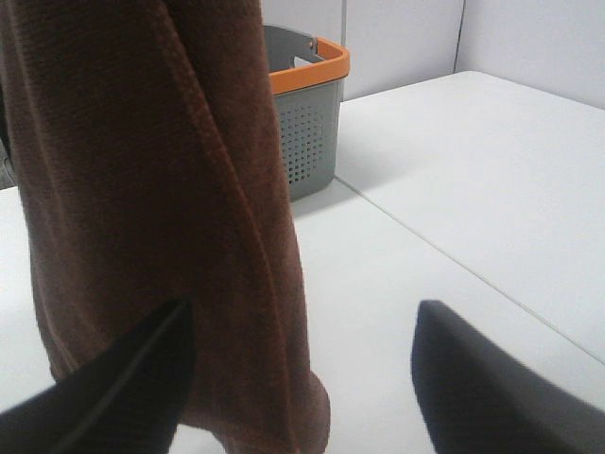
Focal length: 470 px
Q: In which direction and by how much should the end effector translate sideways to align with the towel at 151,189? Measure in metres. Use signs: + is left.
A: +0.035
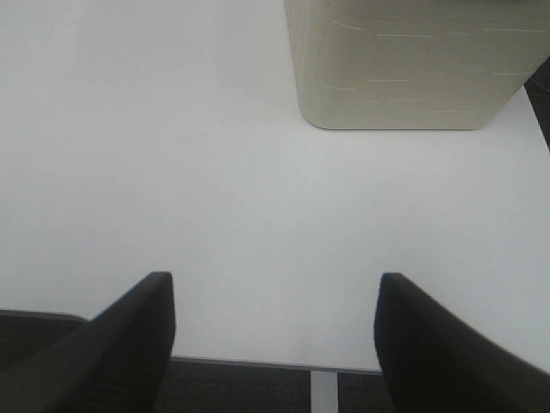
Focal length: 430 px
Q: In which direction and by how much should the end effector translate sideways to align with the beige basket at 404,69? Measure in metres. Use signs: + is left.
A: -0.101
